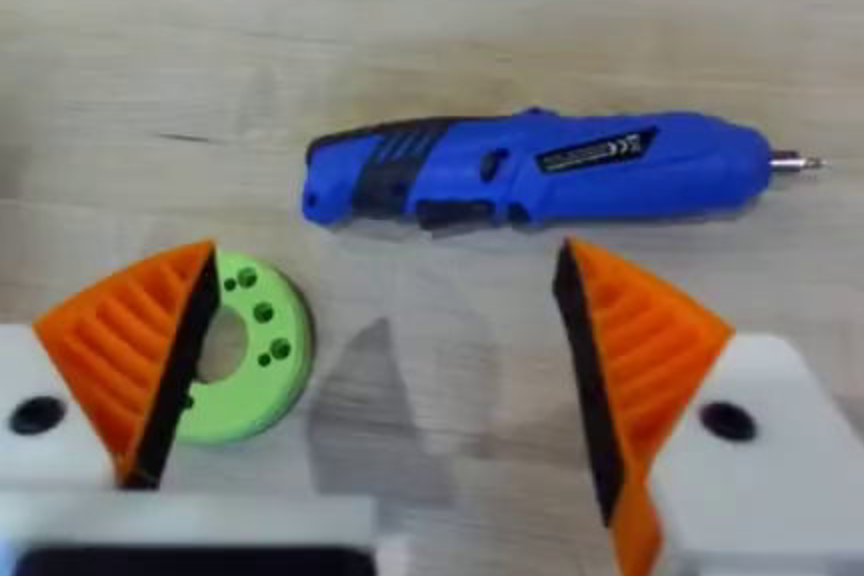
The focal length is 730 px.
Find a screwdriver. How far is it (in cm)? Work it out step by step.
Position in the image: (537, 167)
Opposite edges: (307, 176), (803, 156)
Apparent size = √((803 - 307)² + (176 - 156)²) = 496 px
Real size ≈ 22.5 cm
Distance = focal length × real size / apparent size = 730 × 22.5 / 496 = 33.1 cm
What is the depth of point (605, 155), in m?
0.310
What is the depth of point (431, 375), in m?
0.340
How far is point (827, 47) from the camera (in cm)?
35.4
